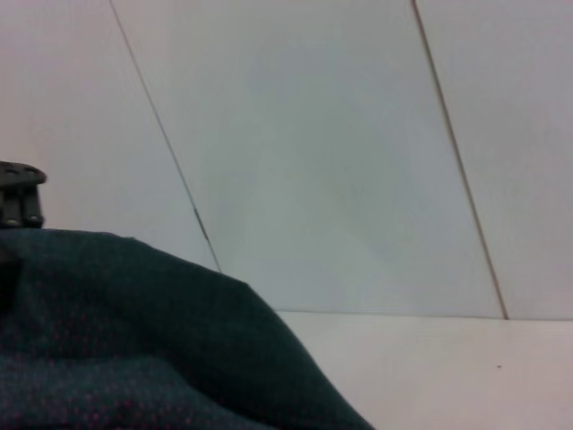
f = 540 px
Looking through the camera, the wall at column 314, row 134 is about five hundred three millimetres away.
Looking through the camera, the point at column 554, row 32 is about three hundred fifty-three millimetres away.
Looking through the camera, the point at column 467, row 102 is about four hundred four millimetres away.
Looking through the camera, the point at column 339, row 346 is about five hundred forty millimetres away.
Looking through the camera, the point at column 191, row 116 is about five hundred ninety-four millimetres away.
Looking through the camera, the point at column 209, row 98 is about five hundred sixty-seven millimetres away.
From the look of it, the point at column 479, row 187 is four hundred twenty-three millimetres from the camera.
